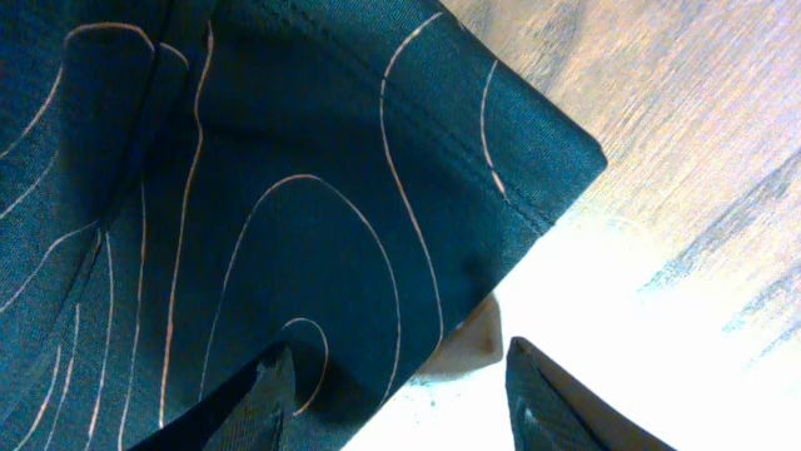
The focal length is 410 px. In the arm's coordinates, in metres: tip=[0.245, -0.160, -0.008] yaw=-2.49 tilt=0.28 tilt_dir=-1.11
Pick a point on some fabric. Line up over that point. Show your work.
Fabric: at (290, 171)
Going straight down, the gripper lands at: (395, 367)
Gap right in the picture ≈ -0.023 m
Gap up in the picture ≈ 0.047 m
Picture right, in the arm's axes = (cos(yaw), sin(yaw)) = (cos(-2.49), sin(-2.49)) = (-0.795, -0.606)
Picture up, in the arm's axes = (-sin(yaw), cos(yaw)) = (0.606, -0.795)
Move = gap right × picture right + gap up × picture up = -0.023 × (-0.795, -0.606) + 0.047 × (0.606, -0.795) = (0.047, -0.023) m
New position = tip + move = (0.245, -0.160) + (0.047, -0.023) = (0.292, -0.183) m
Distance to move = √(0.047² + (-0.023)²) = 0.052 m
Lined up already (within 0.02 m)? 0.052 ≥ 0.02, so no
